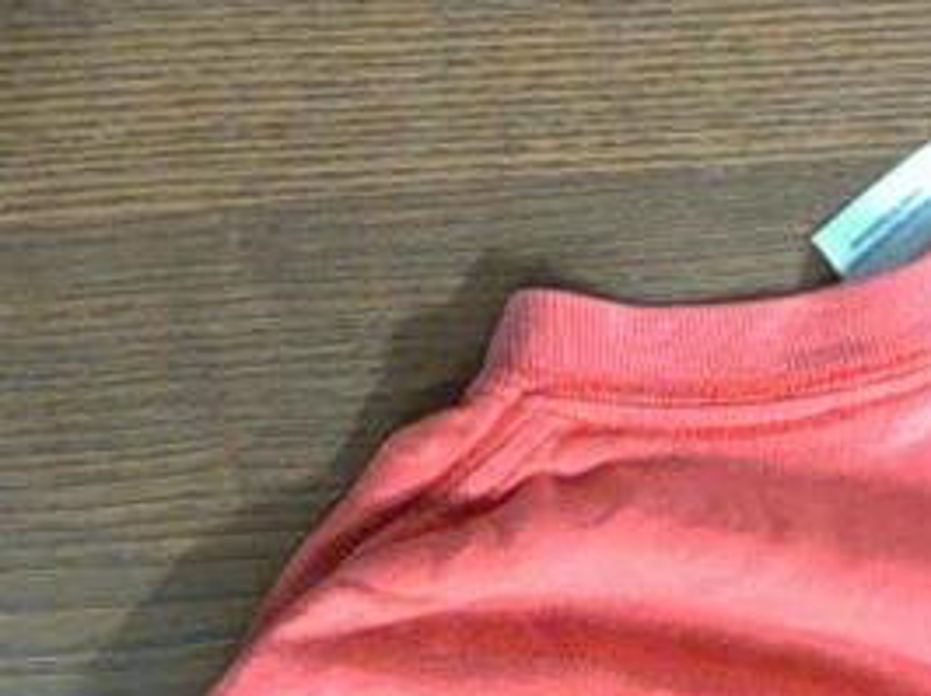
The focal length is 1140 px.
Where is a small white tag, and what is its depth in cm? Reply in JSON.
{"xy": [887, 229], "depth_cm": 21.6}
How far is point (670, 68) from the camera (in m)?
0.216
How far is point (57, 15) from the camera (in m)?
0.208
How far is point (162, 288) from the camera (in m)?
0.207
